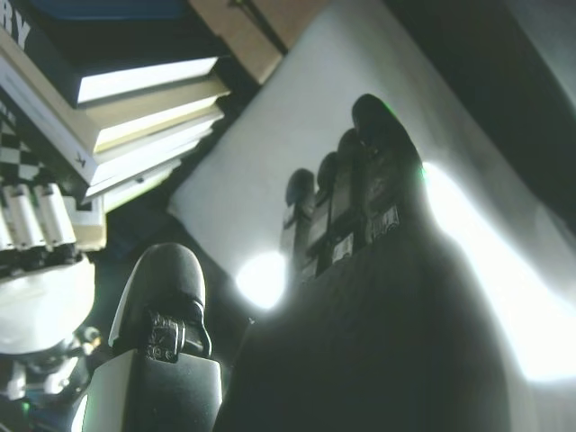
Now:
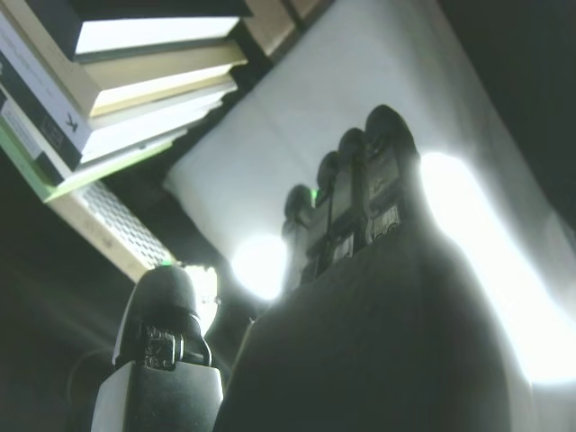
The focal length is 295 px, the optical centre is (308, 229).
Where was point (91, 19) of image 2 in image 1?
[88, 75]
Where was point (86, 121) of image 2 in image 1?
[92, 156]
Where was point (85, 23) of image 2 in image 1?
[83, 79]
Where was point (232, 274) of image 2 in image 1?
[237, 290]
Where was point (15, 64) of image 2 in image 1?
[29, 114]
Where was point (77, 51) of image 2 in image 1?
[79, 101]
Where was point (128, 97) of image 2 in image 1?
[125, 134]
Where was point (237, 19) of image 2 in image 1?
[216, 58]
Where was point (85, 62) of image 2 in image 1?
[86, 108]
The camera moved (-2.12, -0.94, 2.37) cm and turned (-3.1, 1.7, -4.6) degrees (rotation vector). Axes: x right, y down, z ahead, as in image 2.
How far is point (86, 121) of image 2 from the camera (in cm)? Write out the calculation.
Match in image 1: (92, 156)
Lens distortion: small
Corrected for the turn = (92, 156) rotated by (3.1, -1.7, 4.6) degrees = (82, 119)
Disparity in x = 82 - 86 = -4 px, too small to triangulate
Estimated depth ≈ 18.6 cm
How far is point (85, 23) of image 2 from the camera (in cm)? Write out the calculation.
Match in image 1: (83, 79)
Lens distortion: small
Corrected for the turn = (83, 79) rotated by (3.1, -1.7, 4.6) degrees = (76, 35)
Disparity in y = 35 - 23 = 12 px
Pixels from centre = 35 - 229 = -194 px
Depth = (focal length * move down - pixels from centre * move ahead) / disparity = (295 * (-0.94) - (-194) * 2.37) / 12 = (-277.3 - (-459.78)) / 12 = 182.48 / 12 = 15.2 cm
